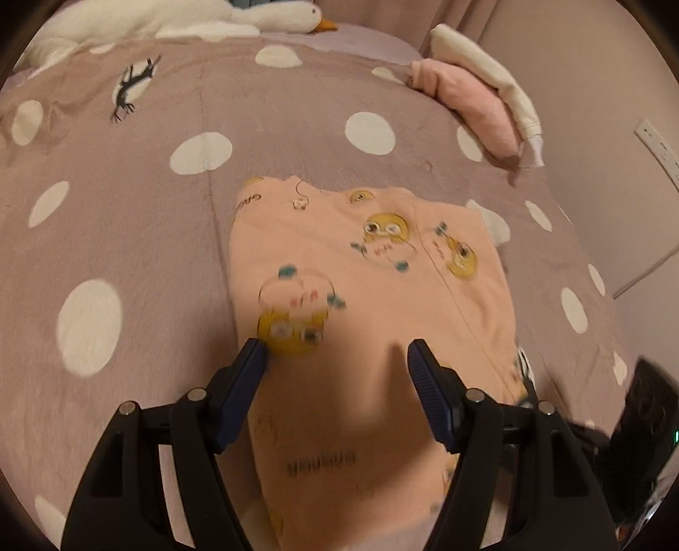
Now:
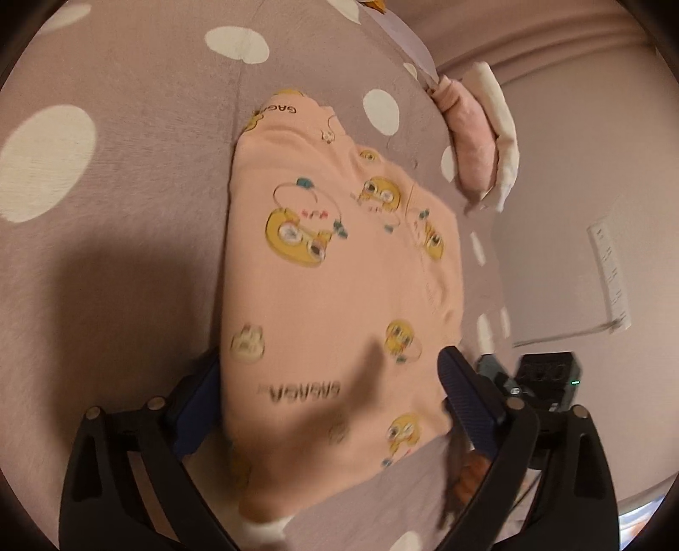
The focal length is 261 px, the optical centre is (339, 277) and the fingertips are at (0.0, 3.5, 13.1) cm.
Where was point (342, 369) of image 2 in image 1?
[356, 437]
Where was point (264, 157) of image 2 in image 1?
[244, 261]
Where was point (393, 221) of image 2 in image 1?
[407, 253]
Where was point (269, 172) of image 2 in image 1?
[252, 274]
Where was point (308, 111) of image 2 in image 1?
[273, 191]
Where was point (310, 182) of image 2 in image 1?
[292, 268]
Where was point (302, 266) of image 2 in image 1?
[300, 356]
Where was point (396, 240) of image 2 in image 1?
[413, 276]
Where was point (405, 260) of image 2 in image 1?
[427, 295]
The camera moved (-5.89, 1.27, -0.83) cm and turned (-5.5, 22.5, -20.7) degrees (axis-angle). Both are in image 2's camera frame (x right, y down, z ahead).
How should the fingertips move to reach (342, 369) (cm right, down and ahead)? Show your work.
Match in image 1: (356, 437)
Lens distortion: noticeable, but triangulation still works here
Corrected for the turn = (356, 437) rotated by (5.5, -22.5, 20.7) degrees = (197, 394)
Shift in x = 197 - 342 = -145 px
Pixels from centre = 197 - 339 = -142 px
Depth = (focal length * move right - pixels from centre * move ahead) / shift = (261 * (-5.89) - (-142) * (-0.83)) / (-145) = (-1537.29 - 117.86) / (-145) = -1655.15 / (-145) = 11.4 cm
Right of the camera ≈ 0.1 cm
Down from the camera ≈ 4.2 cm
Offset = (right, down, depth) - fingertips = (0.1, 4.2, 11.4) - (0.0, 3.5, 13.1) = (0.1, 0.7, -1.7) cm
If I closed now, would that point be between the fingertips? yes
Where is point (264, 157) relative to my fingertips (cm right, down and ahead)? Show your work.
Match in image 1: (244, 261)
Lens distortion: noticeable, but triangulation still works here
Corrected for the turn = (244, 261) rotated by (5.5, -22.5, 20.7) degrees = (121, 164)
Shift in x = 121 - 264 = -143 px
Pixels from centre = 121 - 339 = -218 px
Depth = (focal length * move right - pixels from centre * move ahead) / shift = (261 * (-5.89) - (-218) * (-0.83)) / (-143) = (-1537.29 - 180.94) / (-143) = -1718.23 / (-143) = 12.0 cm
Right of the camera ≈ -3.9 cm
Down from the camera ≈ -6.2 cm
Offset = (right, down, depth) - fingertips = (-3.9, -6.2, 12.0) - (0.0, 3.5, 13.1) = (-3.9, -9.7, -1.1) cm
If I closed now, would that point be between the fingertips? no
